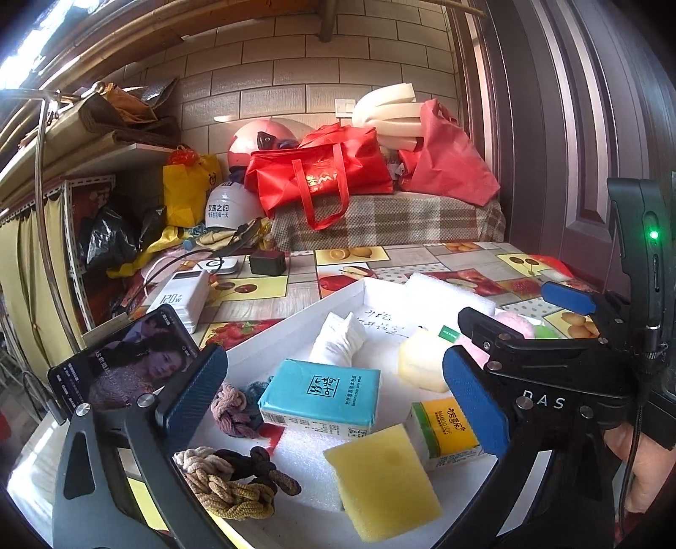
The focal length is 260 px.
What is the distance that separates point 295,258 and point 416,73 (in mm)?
1000

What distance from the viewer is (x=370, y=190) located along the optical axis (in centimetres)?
71.2

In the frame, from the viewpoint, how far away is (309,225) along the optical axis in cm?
69.5

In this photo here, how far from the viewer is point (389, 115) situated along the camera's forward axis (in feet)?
2.232

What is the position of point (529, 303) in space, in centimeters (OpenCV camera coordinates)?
(31.7, 4.5, 33.4)

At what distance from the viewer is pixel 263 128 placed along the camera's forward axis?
71.6cm

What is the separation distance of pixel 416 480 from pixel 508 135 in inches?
37.73

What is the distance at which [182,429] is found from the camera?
6.2 cm

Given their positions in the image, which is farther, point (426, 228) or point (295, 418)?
point (426, 228)

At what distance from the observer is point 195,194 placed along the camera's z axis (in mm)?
735

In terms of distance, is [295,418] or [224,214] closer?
[295,418]

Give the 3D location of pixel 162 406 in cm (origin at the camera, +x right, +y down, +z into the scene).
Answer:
(-5.3, 4.0, 6.0)

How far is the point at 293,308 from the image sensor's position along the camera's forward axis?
1.201 feet

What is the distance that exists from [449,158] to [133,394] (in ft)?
2.766

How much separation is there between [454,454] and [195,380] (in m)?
0.148

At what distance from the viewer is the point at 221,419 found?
0.475 ft

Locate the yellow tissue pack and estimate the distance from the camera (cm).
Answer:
(448,431), 13.2 cm

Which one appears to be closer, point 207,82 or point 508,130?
point 508,130

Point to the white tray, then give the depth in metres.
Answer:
(296, 317), 0.267 metres
